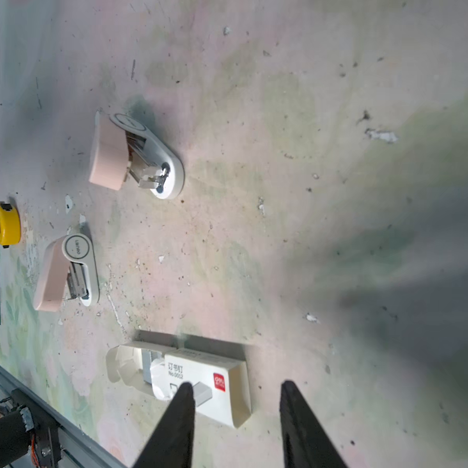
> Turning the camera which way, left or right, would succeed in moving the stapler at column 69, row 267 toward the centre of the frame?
left
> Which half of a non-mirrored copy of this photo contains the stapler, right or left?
left
